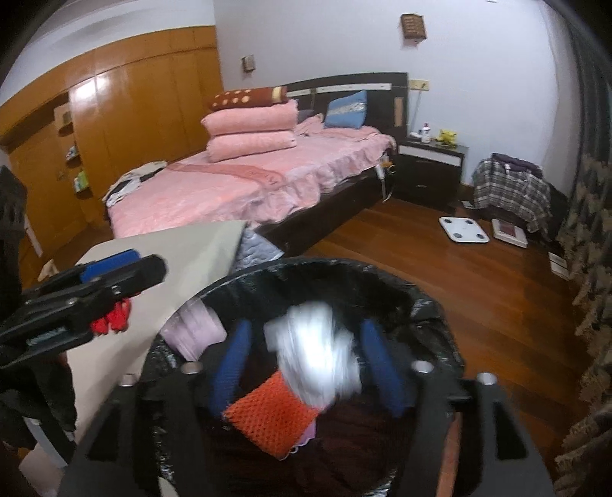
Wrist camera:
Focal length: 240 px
[request] Tell me the depth offset from the surface at (x=226, y=197) to the surface at (x=134, y=123).
[reply] Approximately 121.8 centimeters.
[request] Is the surface at (x=216, y=325) in front of the surface at (x=411, y=273), as seen from the camera? True or false?
[reply] true
[request] What depth does the camera see the surface at (x=451, y=254) at?
[reply] Depth: 109.4 centimeters.
[request] Give the depth of the surface at (x=263, y=291) relative to the camera.
[reply] The camera is 34.0 centimeters from the surface at (x=263, y=291).
[request] How far apart are the surface at (x=411, y=273) and the surface at (x=263, y=291) in real space, point to point?
[reply] Around 88.3 centimeters.
[request] Camera distance of the surface at (x=472, y=305)?
[reply] Around 81.3 centimeters.
